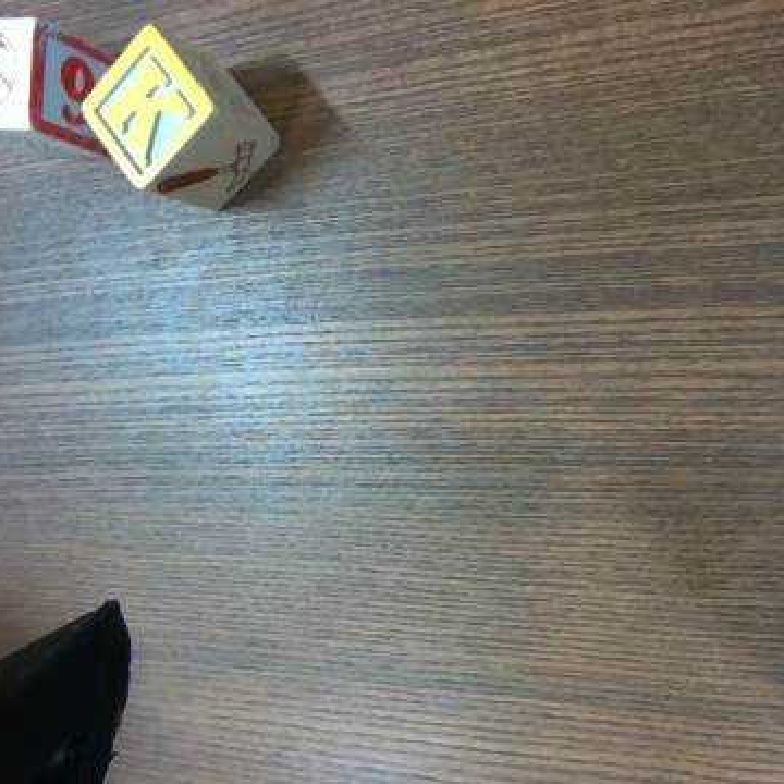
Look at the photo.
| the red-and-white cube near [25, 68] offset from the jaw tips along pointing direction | 129 mm. |
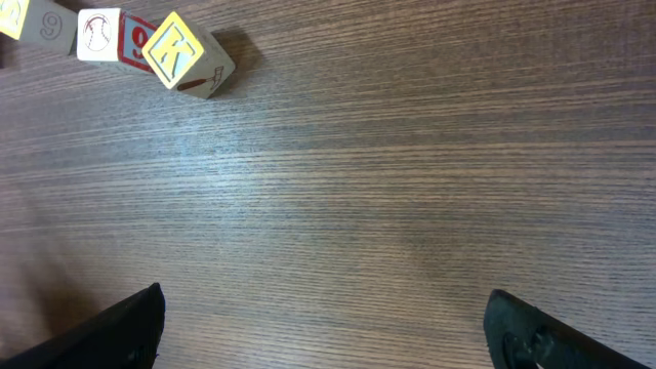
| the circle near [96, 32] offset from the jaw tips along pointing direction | 133 mm. |
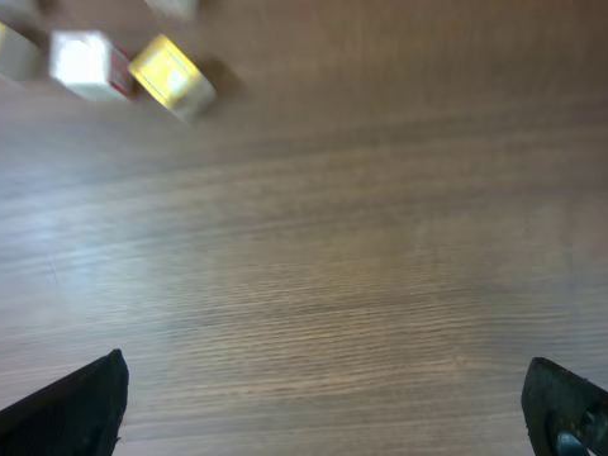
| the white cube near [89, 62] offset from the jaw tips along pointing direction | 191 mm. |
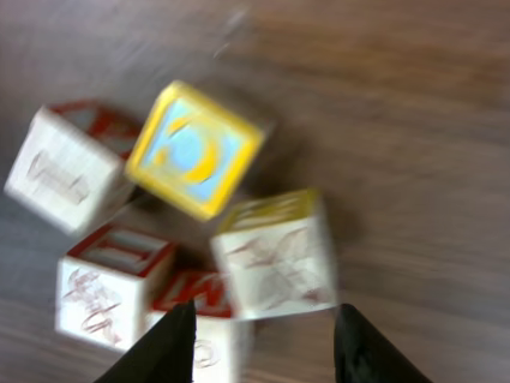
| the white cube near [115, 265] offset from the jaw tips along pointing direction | 31 mm. |
